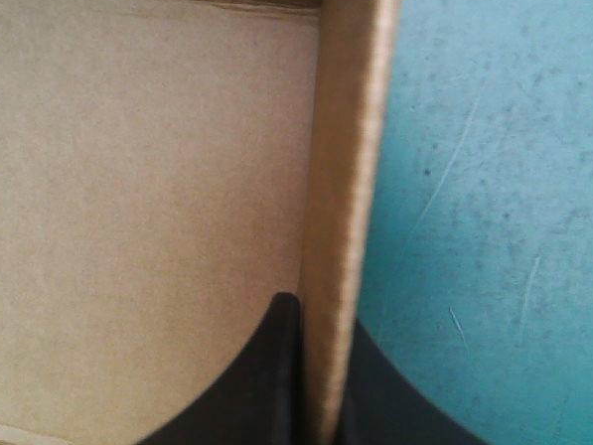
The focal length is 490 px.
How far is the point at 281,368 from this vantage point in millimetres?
86

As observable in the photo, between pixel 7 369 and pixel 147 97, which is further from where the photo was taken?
pixel 7 369

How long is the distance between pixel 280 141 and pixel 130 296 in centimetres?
8.0

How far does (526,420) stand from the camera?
0.184 metres

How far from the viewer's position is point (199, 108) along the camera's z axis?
17.1cm

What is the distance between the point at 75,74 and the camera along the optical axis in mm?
173

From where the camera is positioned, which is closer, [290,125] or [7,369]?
[290,125]

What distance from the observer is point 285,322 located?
102mm

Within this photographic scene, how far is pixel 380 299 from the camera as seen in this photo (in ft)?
0.611

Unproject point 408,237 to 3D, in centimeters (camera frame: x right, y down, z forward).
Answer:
(4.1, 0.6, 18.1)

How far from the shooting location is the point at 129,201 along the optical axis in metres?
0.178

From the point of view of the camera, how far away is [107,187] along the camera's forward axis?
0.584 ft

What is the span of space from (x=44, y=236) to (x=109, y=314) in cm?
3.7

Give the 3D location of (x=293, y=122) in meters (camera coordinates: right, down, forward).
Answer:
(-0.001, -0.035, 0.170)

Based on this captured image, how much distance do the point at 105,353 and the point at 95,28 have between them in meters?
0.118

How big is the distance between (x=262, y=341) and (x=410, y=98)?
0.113 m

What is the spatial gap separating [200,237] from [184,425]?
0.114 metres

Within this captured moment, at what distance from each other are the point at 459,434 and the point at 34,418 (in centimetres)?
18.4

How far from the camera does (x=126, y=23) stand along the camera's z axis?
0.169 meters

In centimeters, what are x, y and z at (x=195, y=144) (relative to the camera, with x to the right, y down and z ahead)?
(-3.6, -2.8, 17.3)
